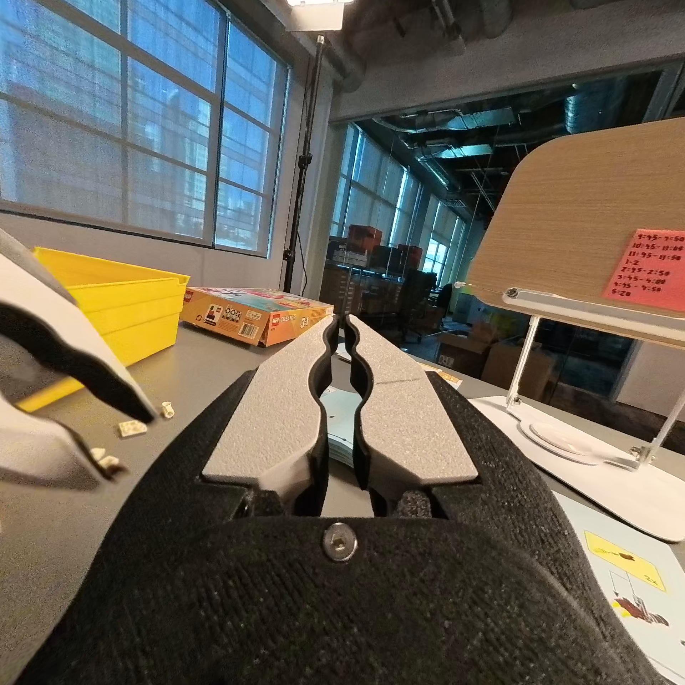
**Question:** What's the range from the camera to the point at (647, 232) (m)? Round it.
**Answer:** approximately 0.30 m

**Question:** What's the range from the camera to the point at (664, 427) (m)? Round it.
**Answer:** approximately 0.30 m

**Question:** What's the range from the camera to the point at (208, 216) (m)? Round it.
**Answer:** approximately 3.00 m

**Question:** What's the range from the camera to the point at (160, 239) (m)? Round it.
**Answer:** approximately 2.67 m

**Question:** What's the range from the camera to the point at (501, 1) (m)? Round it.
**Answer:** approximately 2.02 m

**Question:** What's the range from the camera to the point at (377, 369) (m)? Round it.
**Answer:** approximately 0.10 m

